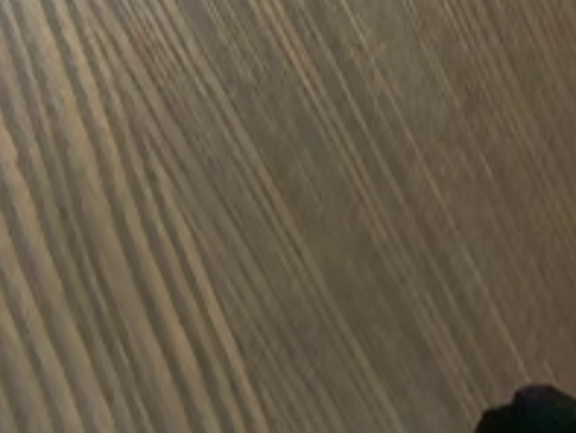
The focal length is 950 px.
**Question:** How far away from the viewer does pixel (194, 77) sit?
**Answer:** The camera is 22.1 cm from pixel (194, 77).

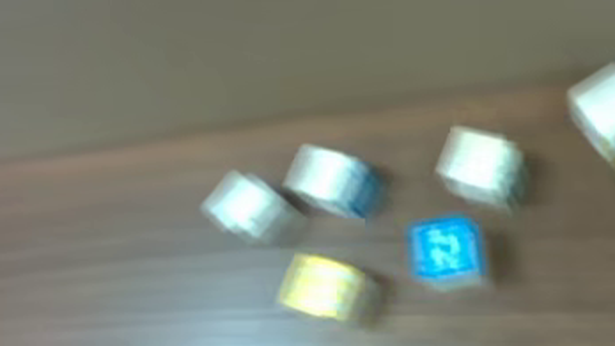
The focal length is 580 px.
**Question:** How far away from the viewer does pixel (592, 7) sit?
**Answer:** The camera is 28.7 cm from pixel (592, 7).

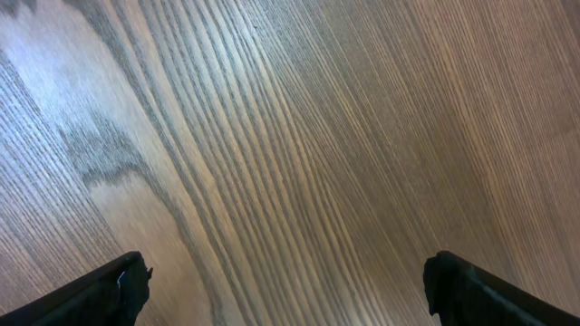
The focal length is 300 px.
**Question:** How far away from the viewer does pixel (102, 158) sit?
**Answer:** The camera is 19.7 cm from pixel (102, 158).

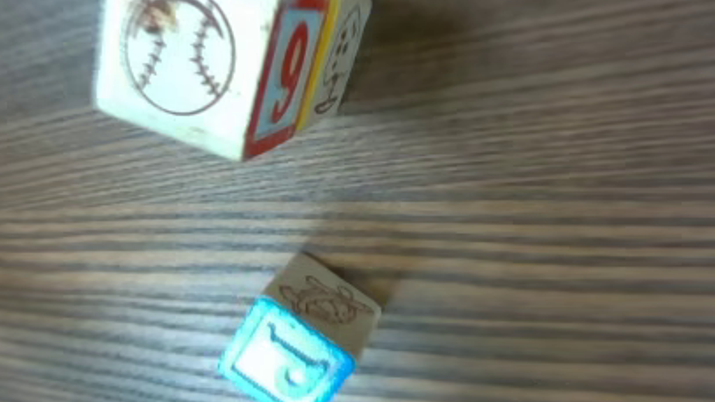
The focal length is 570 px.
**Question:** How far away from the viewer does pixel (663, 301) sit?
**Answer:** The camera is 14.5 cm from pixel (663, 301).

